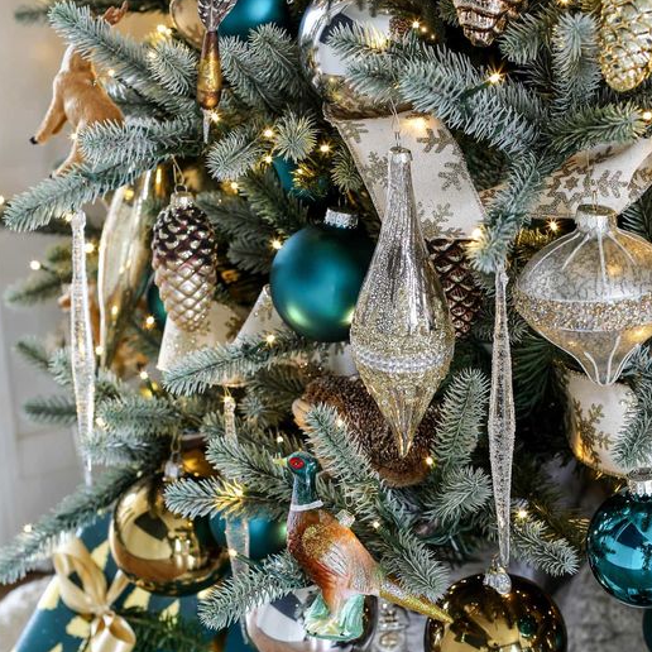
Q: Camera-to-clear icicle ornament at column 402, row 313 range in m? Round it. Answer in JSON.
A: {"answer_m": 1.5}
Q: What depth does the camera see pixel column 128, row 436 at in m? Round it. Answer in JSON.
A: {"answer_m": 1.8}
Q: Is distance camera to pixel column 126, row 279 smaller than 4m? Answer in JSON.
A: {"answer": true}
